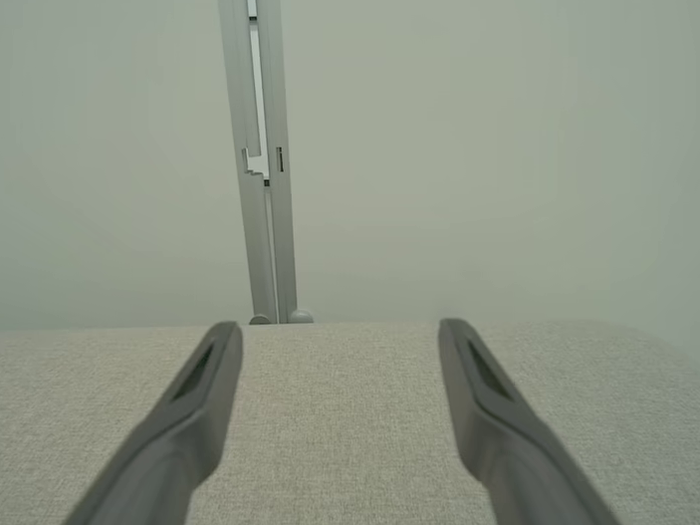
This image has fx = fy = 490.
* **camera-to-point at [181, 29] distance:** 65.3 cm
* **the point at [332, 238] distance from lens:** 76.9 cm
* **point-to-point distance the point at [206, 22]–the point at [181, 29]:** 3.5 cm
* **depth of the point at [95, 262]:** 75.5 cm
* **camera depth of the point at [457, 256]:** 78.0 cm
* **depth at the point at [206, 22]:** 65.1 cm
